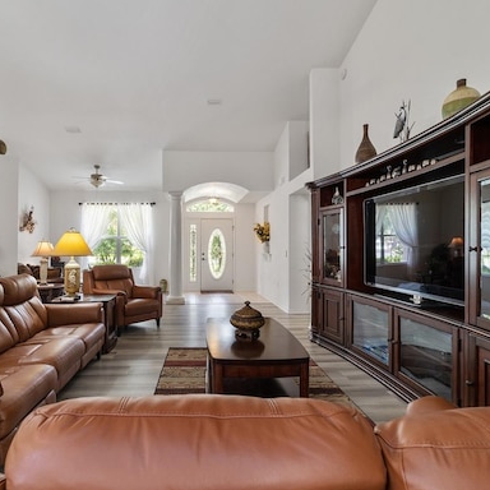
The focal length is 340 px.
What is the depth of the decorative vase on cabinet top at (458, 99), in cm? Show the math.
Endpoints: (442, 118), (479, 92)
Physical size ~ 29.6 cm
Size in pixels = sqrt((479 - 442)**2 + (118 - 92)**2) = 45 px
Depth = focal length * physical size / size in pixels = 340 * 29.6 / 45 = 223.6 cm
